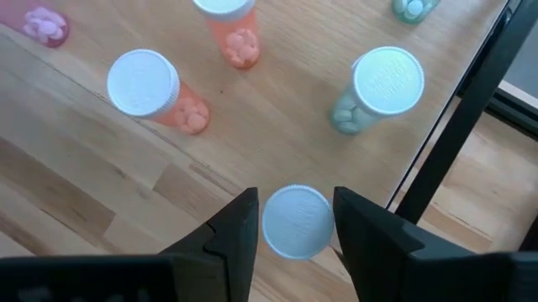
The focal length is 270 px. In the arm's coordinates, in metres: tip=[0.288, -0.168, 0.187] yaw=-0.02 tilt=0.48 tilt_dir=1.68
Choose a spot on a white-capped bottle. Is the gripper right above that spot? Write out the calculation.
White-capped bottle: at (296, 221)
Going straight down, the gripper lands at: (300, 197)
Error right in the image ~ -0.003 m
Error up in the image ~ -0.008 m
Image right, in the arm's axes = (cos(yaw), sin(yaw)) = (cos(-0.02), sin(-0.02)) = (1.000, -0.020)
Image up, in the arm's axes = (-sin(yaw), cos(yaw)) = (0.020, 1.000)
Move = error right * image right + error up * image up = -0.003 * (1.000, -0.020) + (-0.008) * (0.020, 1.000) = (-0.003, -0.008) m
Target = tip + move = (0.288, -0.168) + (-0.003, -0.008) = (0.285, -0.176) m
Distance to move = sqrt((-0.003)**2 + (-0.008)**2) = 0.009 m
Lined up (within 0.02 m)? 0.009 < 0.02, so yes
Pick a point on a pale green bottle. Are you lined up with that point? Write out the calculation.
Pale green bottle: at (382, 84)
Going straight down, the gripper lands at: (300, 197)
Error right in the image ~ 0.029 m
Error up in the image ~ 0.042 m
Image right, in the arm's axes = (cos(yaw), sin(yaw)) = (cos(-0.02), sin(-0.02)) = (1.000, -0.020)
Image up, in the arm's axes = (-sin(yaw), cos(yaw)) = (0.020, 1.000)
Move = error right * image right + error up * image up = 0.029 * (1.000, -0.020) + 0.042 * (0.020, 1.000) = (0.030, 0.041) m
Target = tip + move = (0.288, -0.168) + (0.030, 0.041) = (0.318, -0.127) m
Distance to move = sqrt(0.030**2 + 0.041**2) = 0.051 m
Lined up (within 0.02 m)? 0.051 >= 0.02, so no
